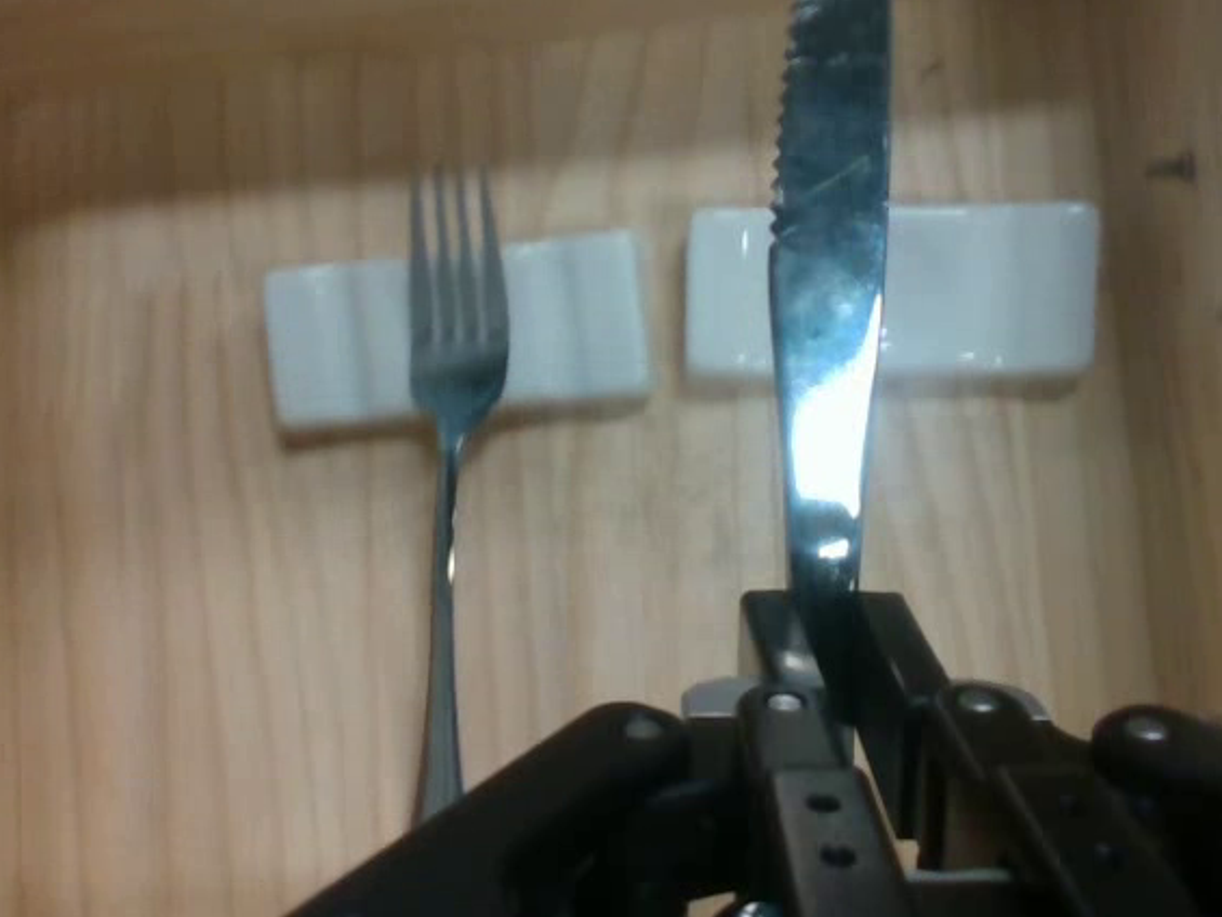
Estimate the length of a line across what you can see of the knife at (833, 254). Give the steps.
Physical size ≈ 1.5 cm
Opposite edges: (770, 251), (885, 257)
Size in the image = √((885 − 770)² + (257 − 251)²) = 115 px
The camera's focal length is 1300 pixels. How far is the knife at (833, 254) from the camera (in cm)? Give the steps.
Depth = focal length × physical size / size in the image = 1300 × 1.5 / 115 = 17.0 cm
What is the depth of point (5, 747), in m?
0.384
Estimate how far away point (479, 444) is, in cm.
37.9
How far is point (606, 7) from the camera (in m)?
0.385
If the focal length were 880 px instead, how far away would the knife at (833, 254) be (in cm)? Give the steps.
Depth = focal length × physical size / size in the image = 880 × 1.5 / 115 = 11.5 cm
